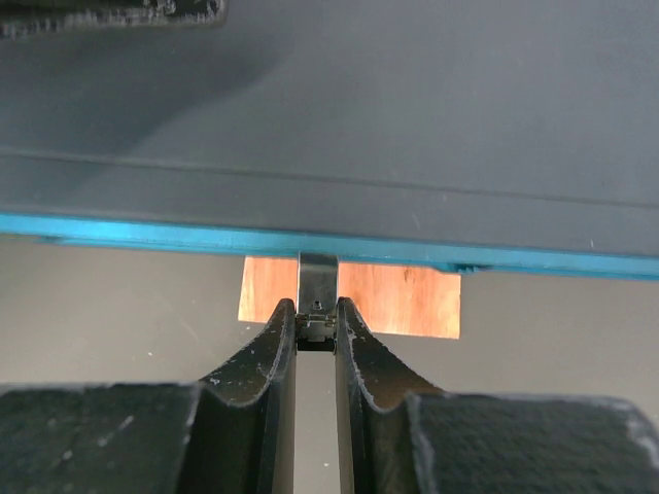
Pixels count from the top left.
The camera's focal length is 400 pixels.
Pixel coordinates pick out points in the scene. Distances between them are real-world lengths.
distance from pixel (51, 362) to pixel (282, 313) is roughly 35 centimetres
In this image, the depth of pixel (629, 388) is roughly 43 centimetres.
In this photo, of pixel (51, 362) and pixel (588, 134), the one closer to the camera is pixel (588, 134).
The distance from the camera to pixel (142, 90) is 11 centimetres.
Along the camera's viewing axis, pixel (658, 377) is 44 centimetres out.
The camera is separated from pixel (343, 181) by 11 centimetres.
